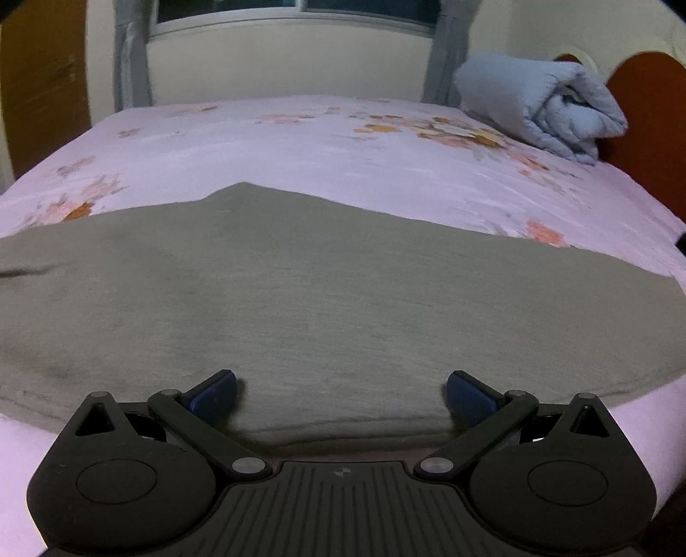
camera to pixel (387, 48) longer than camera to pixel (431, 497)?
=> yes
please estimate depth for pixel (177, 66)
In inches, please. Leave out the unit.
=> 45.1
From where this photo was taken, how far away is pixel (540, 111) (inches)? Leave out the unit.
=> 26.7
What is the distance between the camera and pixel (286, 88) (inches)? Leave out the unit.
=> 53.6
please estimate depth for pixel (209, 73)
In inches, please. Leave out the unit.
=> 48.0
What depth would a depth sensor at the camera report for pixel (202, 55) (inches)? Leave out the unit.
=> 45.0
What's the as-the-crow-flies distance from pixel (540, 111) to pixel (286, 88) (inches)? Leave out the unit.
=> 48.1
